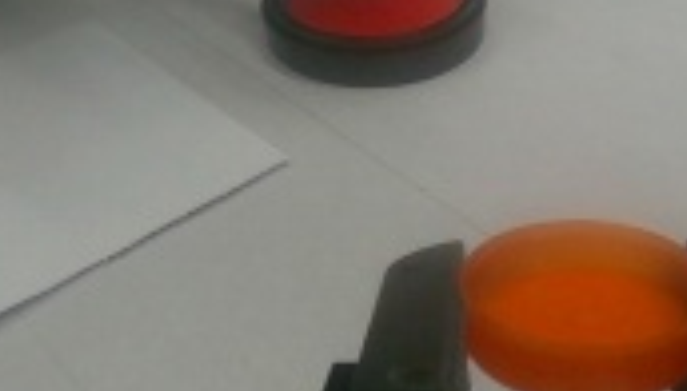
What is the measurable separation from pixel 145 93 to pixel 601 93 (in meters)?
0.13

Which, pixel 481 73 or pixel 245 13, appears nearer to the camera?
pixel 481 73

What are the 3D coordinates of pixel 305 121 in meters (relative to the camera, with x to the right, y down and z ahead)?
(-0.009, -0.020, 0.249)

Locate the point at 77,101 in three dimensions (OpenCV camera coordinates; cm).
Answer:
(-7.3, -2.6, 26.6)

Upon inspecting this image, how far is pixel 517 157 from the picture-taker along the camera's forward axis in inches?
8.96

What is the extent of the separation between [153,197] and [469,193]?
0.259 ft

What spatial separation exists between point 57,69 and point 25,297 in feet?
0.31

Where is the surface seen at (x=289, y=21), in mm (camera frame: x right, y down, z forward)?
(-14, -51, 267)

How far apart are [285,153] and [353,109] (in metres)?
0.03

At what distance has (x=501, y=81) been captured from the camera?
25.6cm

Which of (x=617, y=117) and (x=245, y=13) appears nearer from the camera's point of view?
(x=617, y=117)

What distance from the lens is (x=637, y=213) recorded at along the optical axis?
20.6 cm

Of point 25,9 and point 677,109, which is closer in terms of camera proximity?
point 677,109

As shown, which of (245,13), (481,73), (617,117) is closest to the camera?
(617,117)

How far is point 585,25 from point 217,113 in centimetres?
11.9

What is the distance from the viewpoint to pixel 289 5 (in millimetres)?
275

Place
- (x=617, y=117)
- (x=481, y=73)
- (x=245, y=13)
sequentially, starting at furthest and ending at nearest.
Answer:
(x=245, y=13) > (x=481, y=73) > (x=617, y=117)

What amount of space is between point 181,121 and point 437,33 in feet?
0.25

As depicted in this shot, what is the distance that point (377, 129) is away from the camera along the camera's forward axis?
0.24 metres

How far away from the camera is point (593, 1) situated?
0.946ft

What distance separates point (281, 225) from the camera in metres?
0.22

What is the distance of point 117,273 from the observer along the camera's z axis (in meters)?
0.21

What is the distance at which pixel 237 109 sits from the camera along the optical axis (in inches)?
10.09
